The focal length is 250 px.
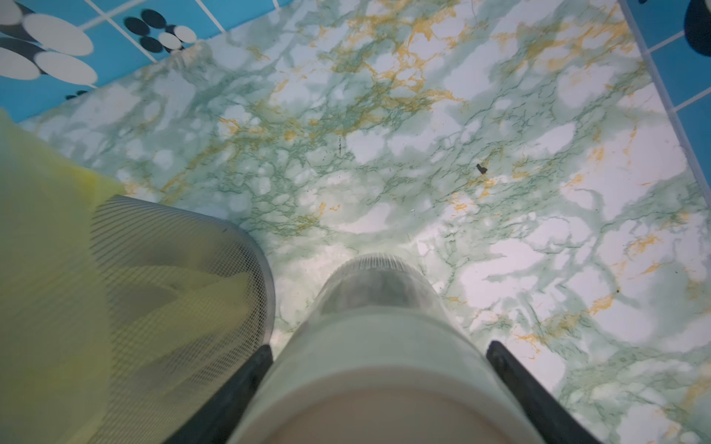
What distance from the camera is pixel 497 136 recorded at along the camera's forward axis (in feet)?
0.928

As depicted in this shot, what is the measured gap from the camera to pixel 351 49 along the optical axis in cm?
32.1

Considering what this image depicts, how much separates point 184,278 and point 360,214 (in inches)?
6.93

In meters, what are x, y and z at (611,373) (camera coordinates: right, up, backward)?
(0.235, -0.143, -0.241)

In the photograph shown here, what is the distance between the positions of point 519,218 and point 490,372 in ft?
0.785

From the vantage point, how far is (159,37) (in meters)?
0.352

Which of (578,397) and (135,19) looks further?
(135,19)

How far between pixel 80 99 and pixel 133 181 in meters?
0.167

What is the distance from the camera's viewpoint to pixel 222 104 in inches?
13.43

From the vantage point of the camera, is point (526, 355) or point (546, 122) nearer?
point (526, 355)

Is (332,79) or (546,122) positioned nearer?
(546,122)

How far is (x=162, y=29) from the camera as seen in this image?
1.132ft

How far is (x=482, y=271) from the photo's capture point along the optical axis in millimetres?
269

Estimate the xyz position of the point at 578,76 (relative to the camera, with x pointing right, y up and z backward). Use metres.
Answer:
(0.233, 0.147, -0.277)

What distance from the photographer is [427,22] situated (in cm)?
31.0

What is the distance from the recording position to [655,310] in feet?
0.793

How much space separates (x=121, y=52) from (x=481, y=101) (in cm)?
50.3

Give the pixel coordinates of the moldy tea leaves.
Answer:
[369, 290]
